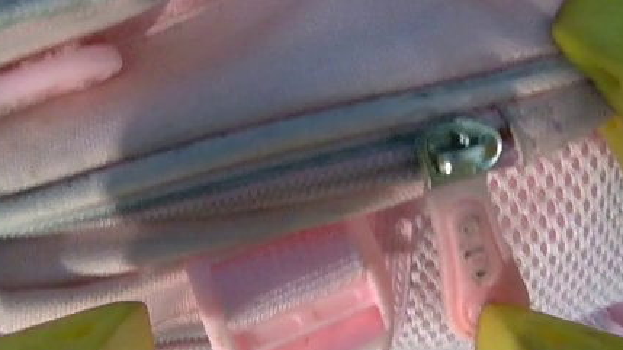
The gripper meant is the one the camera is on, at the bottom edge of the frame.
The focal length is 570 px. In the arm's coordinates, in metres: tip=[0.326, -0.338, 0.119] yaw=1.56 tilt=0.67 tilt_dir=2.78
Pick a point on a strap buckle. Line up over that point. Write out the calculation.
Strap buckle: pixel (291, 320)
Going straight down, the gripper lands at: (303, 327)
Offset right in the picture ≈ -0.002 m
Offset up in the picture ≈ 0.001 m
Picture right, in the arm's axes = (cos(yaw), sin(yaw)) = (cos(1.56), sin(1.56)) = (0.011, 1.000)
Picture up, in the arm's axes = (-sin(yaw), cos(yaw)) = (-1.000, 0.011)
Move = offset right × picture right + offset up × picture up = -0.002 × (0.011, 1.000) + 0.001 × (-1.000, 0.011) = (-0.001, -0.002) m
New position = tip + move = (0.326, -0.338) + (-0.001, -0.002) = (0.325, -0.340) m
Length of the move = √((-0.001)² + (-0.002)²) = 0.002 m
Already lined up (within 0.02 m)? 0.002 < 0.02, so yes
